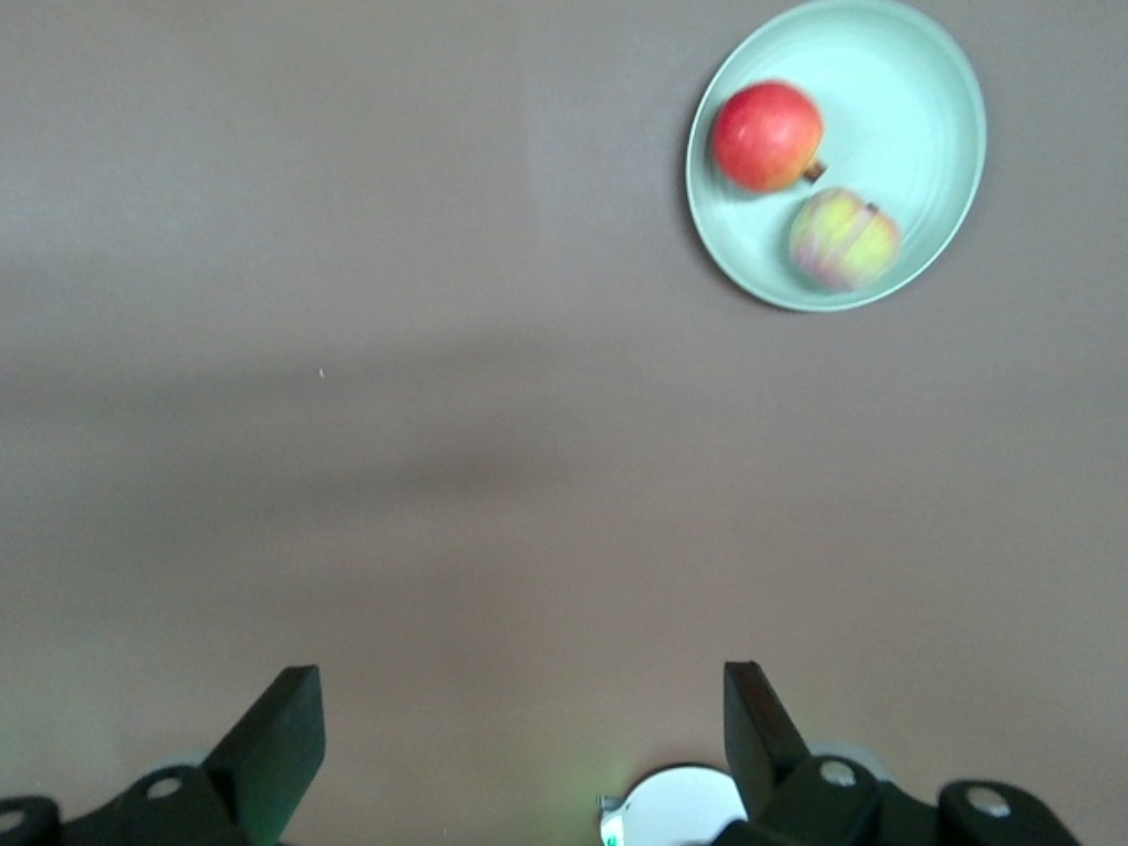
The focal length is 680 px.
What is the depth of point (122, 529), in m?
0.66
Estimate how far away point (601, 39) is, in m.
0.52
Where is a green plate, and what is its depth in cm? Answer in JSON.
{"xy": [917, 106], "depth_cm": 51.7}
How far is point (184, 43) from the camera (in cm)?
53.4
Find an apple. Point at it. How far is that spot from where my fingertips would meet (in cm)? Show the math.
Where the fingertips would meet: pixel (523, 674), depth: about 16.4 cm
Apple: pixel (767, 136), depth: about 47.3 cm
Ahead = object depth - fingertip depth = 47.3 - 16.4 = 30.9 cm
Right of the fingertips: about 15.0 cm
Down from the fingertips: about -26.1 cm
Total distance = sqrt(ahead^2 + right^2 + down^2) = sqrt(30.9^2 + 15.0^2 + (-26.1)^2) = 43.1 cm
